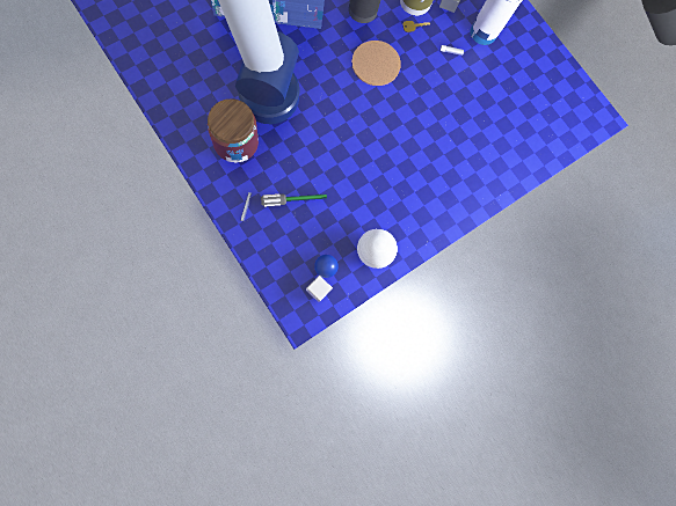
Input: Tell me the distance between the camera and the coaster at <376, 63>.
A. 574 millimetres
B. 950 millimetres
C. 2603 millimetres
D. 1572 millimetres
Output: B. 950 millimetres
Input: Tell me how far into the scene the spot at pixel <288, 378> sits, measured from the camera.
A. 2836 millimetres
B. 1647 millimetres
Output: B. 1647 millimetres
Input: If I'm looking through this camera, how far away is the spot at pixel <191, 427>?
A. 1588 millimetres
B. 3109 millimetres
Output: A. 1588 millimetres
